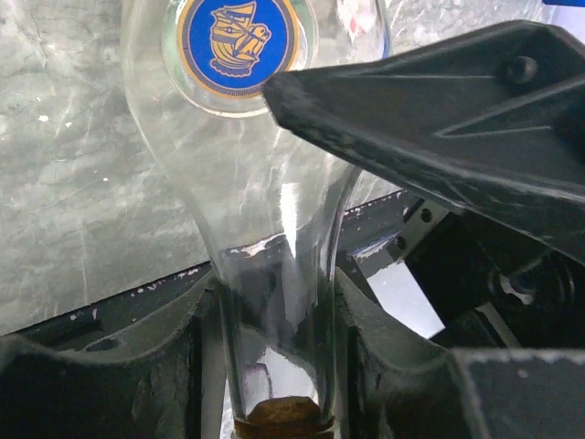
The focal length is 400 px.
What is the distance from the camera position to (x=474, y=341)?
0.14 metres

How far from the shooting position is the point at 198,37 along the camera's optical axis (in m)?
0.10

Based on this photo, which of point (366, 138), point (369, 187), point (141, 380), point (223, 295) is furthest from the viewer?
point (369, 187)

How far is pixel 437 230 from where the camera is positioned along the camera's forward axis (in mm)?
158

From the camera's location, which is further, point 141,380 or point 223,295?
point 223,295

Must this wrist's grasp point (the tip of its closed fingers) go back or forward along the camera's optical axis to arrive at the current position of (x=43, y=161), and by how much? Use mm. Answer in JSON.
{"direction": "forward", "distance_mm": 49}

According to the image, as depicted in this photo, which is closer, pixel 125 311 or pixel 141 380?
pixel 141 380

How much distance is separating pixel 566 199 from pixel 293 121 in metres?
0.06

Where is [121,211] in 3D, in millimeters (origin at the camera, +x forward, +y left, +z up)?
(239, 103, 5)

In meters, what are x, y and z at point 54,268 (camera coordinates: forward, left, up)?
(0.224, 0.135, -0.028)

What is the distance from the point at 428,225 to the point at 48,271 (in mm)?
204

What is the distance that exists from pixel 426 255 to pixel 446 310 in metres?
0.02

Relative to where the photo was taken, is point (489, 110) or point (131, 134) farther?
point (131, 134)

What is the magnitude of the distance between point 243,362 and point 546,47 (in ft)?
0.40

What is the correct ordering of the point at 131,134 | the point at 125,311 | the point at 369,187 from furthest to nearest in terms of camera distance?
the point at 369,187 > the point at 125,311 > the point at 131,134

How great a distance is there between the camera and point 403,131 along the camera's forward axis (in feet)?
0.27

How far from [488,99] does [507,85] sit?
12mm

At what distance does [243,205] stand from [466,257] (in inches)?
3.64

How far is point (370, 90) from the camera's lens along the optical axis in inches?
3.49

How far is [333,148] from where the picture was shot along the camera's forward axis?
81 millimetres

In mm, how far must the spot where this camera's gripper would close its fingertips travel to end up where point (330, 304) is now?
31

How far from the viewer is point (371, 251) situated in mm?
483

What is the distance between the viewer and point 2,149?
0.18 meters

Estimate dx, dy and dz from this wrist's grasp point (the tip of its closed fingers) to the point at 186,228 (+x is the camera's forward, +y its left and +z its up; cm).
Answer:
(12.9, 7.0, 1.2)

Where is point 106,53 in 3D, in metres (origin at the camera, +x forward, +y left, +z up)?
(0.198, 0.093, 0.083)

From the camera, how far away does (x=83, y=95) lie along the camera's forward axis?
19.8 cm

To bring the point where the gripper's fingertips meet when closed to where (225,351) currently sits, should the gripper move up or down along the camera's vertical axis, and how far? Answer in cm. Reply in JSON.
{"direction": "down", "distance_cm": 2.1}
